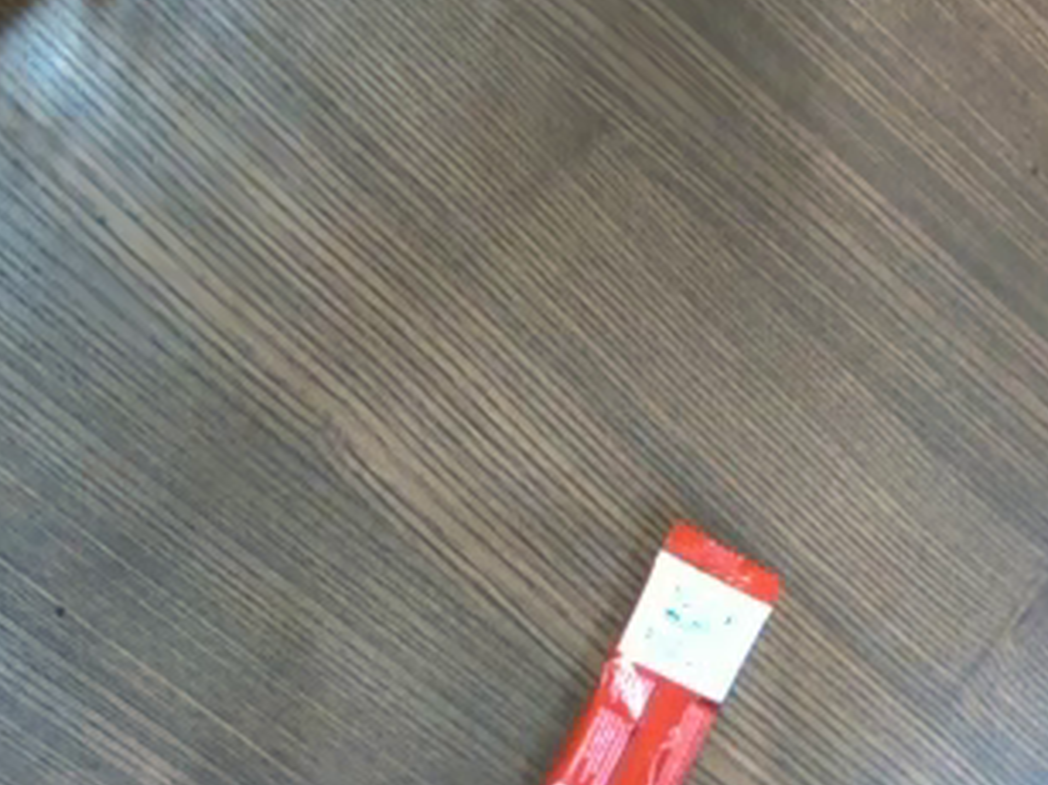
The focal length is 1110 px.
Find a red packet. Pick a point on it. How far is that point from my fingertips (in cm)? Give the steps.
Where the fingertips would meet: at (510, 688), depth ≈ 9.5 cm
Red packet: at (704, 605), depth ≈ 25.5 cm
Forward = object depth - fingertip depth = 25.5 - 9.5 = 16.0 cm
Right of the fingertips ≈ 4.3 cm
Down from the fingertips ≈ 3.7 cm
Distance = sqrt(forward^2 + right^2 + down^2) = sqrt(16.0^2 + 4.3^2 + 3.7^2) = 17.0 cm
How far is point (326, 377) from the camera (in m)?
0.246
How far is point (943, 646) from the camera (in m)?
0.276
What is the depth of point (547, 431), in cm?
25.6
